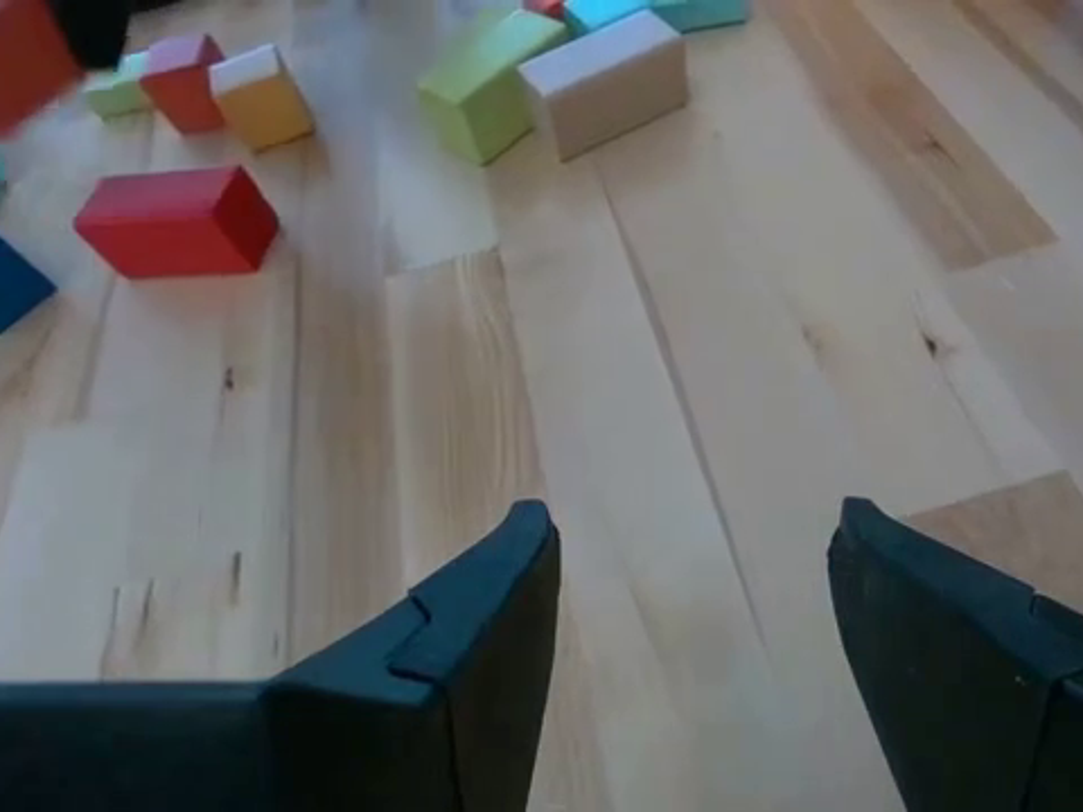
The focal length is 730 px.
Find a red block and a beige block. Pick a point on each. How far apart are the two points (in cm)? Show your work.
Red block: pixel (174, 224), depth ≈ 26.8 cm
Beige block: pixel (605, 82), depth ≈ 27.8 cm
Gap in the image plane ≈ 16.9 cm
Depth gap = 27.8 - 26.8 = 1.0 cm
Total distance = √(gap in the image plane² + depth gap²) = √(16.9² + 1.0²) = 16.9 cm
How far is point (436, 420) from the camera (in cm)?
23.0
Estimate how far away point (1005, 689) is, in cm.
6.4
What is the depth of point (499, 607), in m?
0.072
